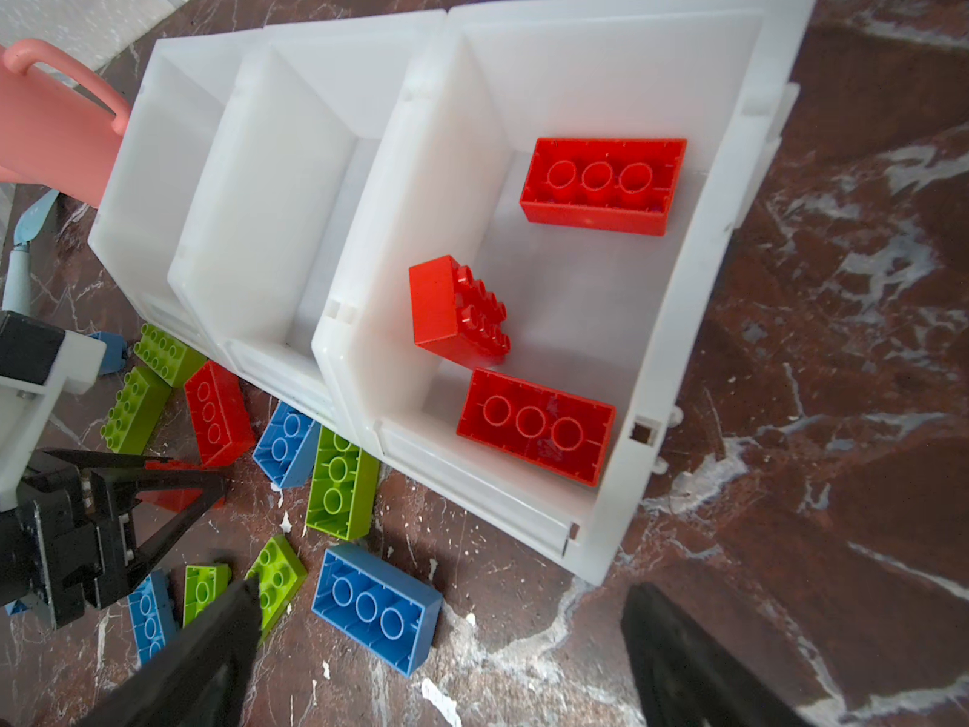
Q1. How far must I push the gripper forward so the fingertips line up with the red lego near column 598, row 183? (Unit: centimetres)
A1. 14 cm

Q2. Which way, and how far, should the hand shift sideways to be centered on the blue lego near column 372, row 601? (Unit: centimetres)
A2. left by 3 cm

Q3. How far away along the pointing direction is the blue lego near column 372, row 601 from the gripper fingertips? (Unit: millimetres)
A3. 77 mm

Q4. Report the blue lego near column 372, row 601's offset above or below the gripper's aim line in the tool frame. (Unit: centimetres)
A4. down by 11 cm

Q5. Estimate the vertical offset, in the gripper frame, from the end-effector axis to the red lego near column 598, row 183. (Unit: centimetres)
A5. up by 7 cm

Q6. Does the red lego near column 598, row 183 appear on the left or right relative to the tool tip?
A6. right

